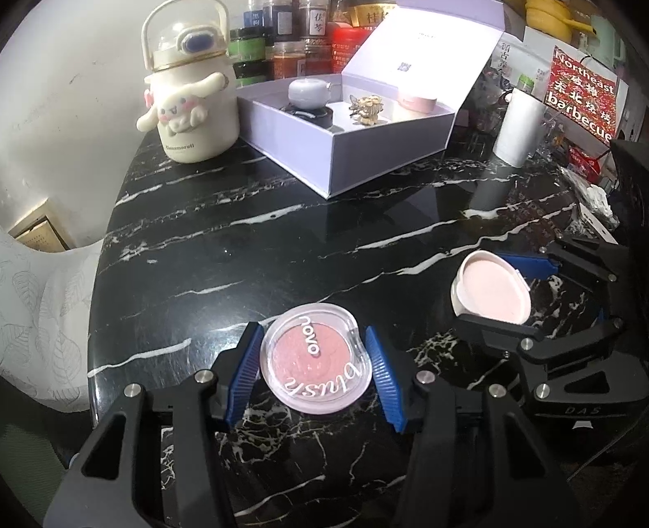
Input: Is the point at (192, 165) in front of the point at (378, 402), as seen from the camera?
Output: no
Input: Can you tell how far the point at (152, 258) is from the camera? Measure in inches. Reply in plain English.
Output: The depth is 6.4 inches.
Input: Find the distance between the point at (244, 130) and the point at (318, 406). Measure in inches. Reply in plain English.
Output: My estimate is 11.5 inches.
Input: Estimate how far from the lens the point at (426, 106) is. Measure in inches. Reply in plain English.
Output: It's 9.4 inches away.
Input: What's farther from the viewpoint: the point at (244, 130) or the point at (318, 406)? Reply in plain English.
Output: The point at (244, 130) is the more distant one.
